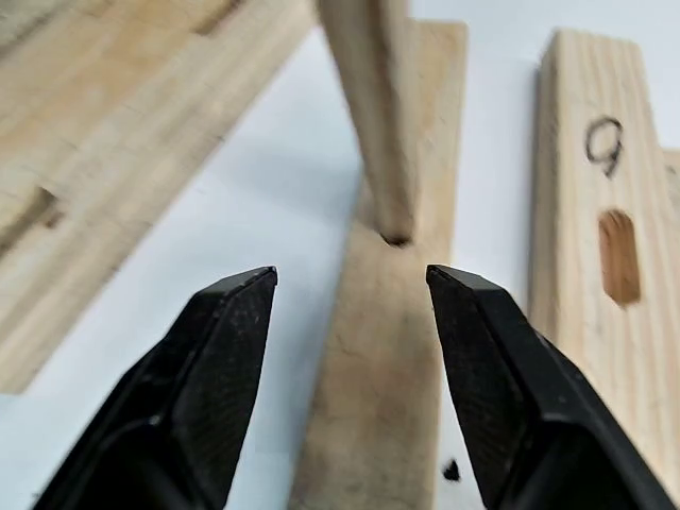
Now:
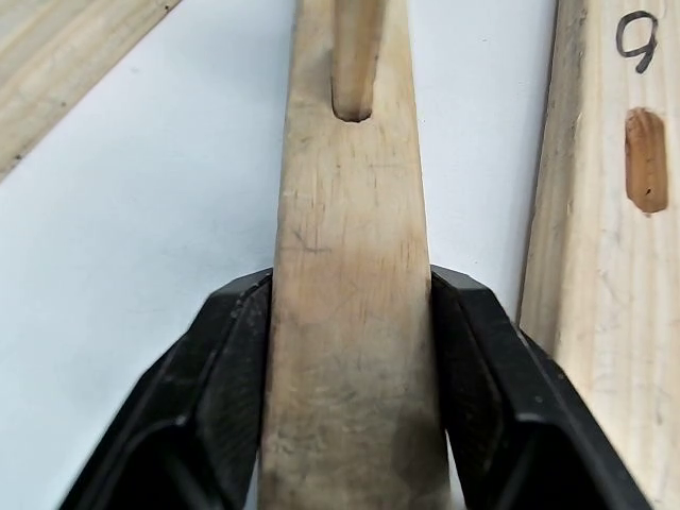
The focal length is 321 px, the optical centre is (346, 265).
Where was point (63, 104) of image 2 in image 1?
[147, 224]
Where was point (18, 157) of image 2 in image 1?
[114, 269]
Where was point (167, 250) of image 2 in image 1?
hidden
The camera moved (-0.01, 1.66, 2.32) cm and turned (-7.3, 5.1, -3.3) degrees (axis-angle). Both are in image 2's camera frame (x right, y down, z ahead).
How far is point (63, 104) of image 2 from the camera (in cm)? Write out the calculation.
Same point in image 1: (147, 224)
Lens distortion: small
With the camera's turn undone = (147, 224) rotated by (7.3, -5.1, 3.3) degrees = (103, 164)
Disparity in y = 164 - 104 = 60 px
Pixels from centre = 164 - 265 = -101 px
Depth = (focal length * move down - pixels from centre * move ahead) / disparity = (321 * 1.66 - (-101) * 2.32) / 60 = (532.86 - (-234.32)) / 60 = 767.18 / 60 = 12.8 cm
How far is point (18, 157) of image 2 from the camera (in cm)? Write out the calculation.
Same point in image 1: (114, 269)
Lens distortion: small
With the camera's turn undone = (114, 269) rotated by (7.3, -5.1, 3.3) degrees = (66, 211)
Disparity in y = 211 - 157 = 54 px
Pixels from centre = 211 - 265 = -54 px
Depth = (focal length * move down - pixels from centre * move ahead) / disparity = (321 * 1.66 - (-54) * 2.32) / 54 = (532.86 - (-125.28)) / 54 = 658.14 / 54 = 12.2 cm
